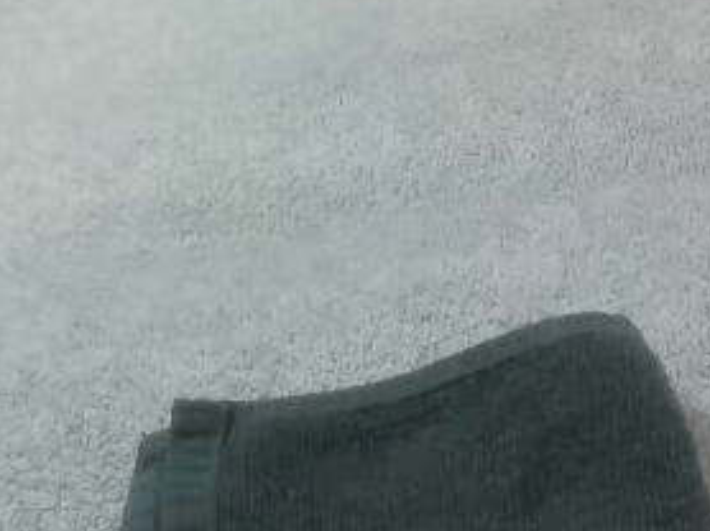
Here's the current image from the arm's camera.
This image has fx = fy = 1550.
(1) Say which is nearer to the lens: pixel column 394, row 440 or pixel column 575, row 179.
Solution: pixel column 394, row 440
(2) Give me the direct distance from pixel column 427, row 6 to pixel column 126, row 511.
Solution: 215 millimetres
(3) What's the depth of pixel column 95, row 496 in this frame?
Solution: 397 millimetres
